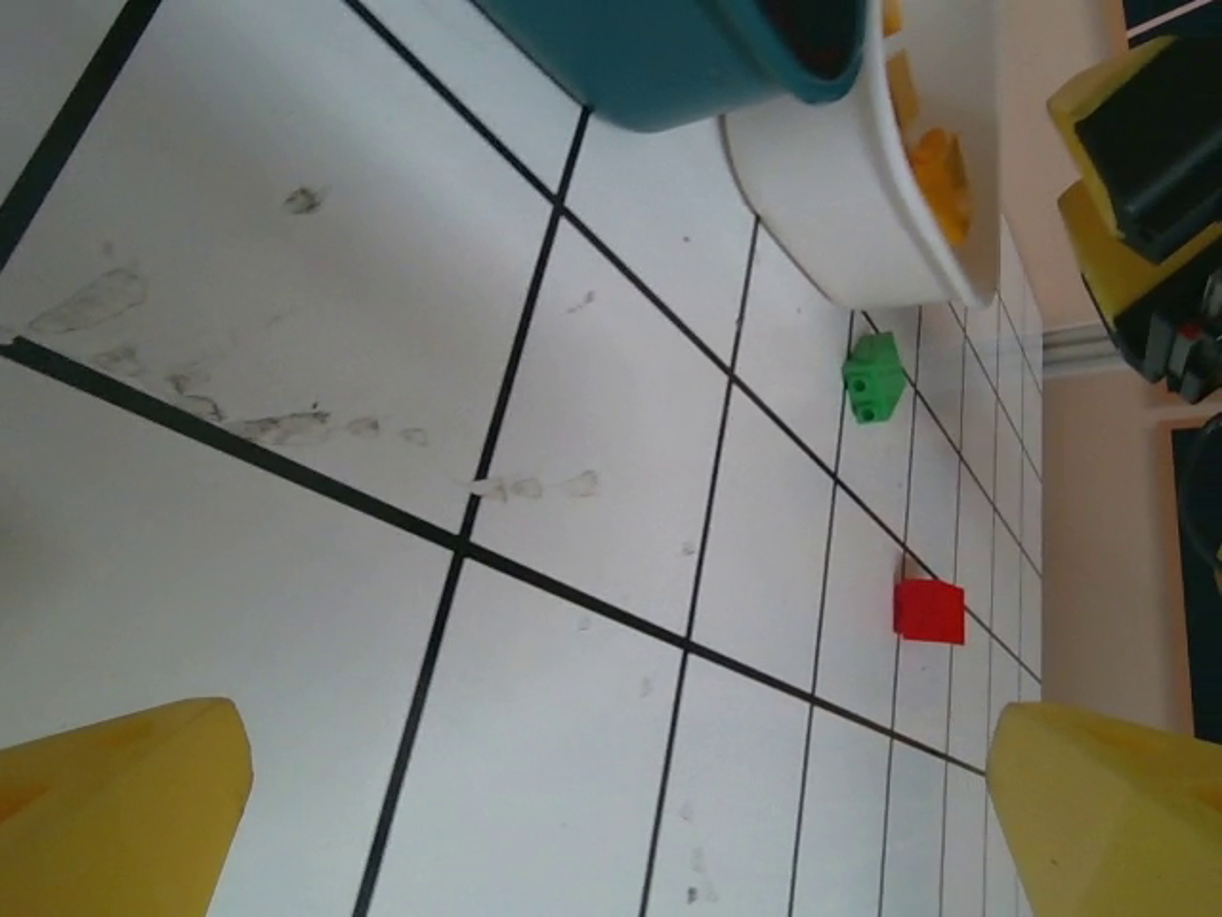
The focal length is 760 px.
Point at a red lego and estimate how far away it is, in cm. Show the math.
Position in the image: (928, 608)
Endpoints: (929, 577), (929, 640)
Size in pixels = 640 - 577 = 63 px
Actual size ≈ 3.3 cm
Distance from the camera = focal length × actual size / size in pixels = 760 × 3.3 / 63 = 39.8 cm
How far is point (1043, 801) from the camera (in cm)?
8.3
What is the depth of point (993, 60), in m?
0.381
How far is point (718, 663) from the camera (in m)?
0.260
